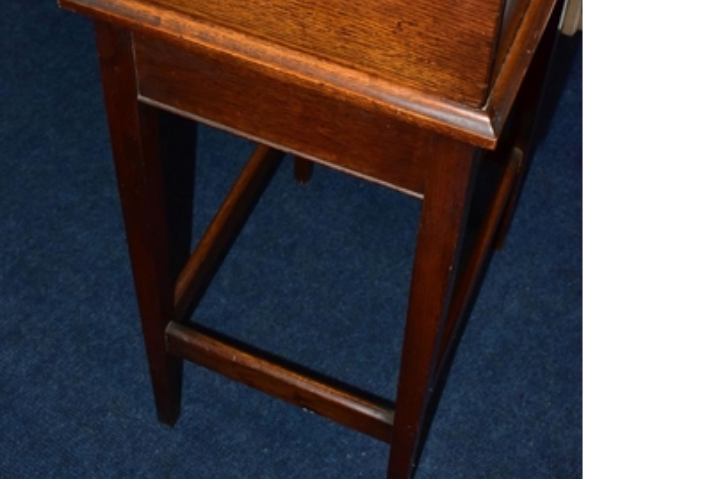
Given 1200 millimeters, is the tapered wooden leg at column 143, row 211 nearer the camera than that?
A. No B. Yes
A. No

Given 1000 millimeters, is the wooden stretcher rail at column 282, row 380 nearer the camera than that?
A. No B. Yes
A. No

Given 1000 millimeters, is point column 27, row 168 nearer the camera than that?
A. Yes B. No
B. No

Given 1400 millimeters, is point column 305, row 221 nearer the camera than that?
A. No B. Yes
A. No

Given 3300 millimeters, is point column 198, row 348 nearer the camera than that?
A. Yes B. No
A. Yes

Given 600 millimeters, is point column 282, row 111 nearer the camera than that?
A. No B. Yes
A. No

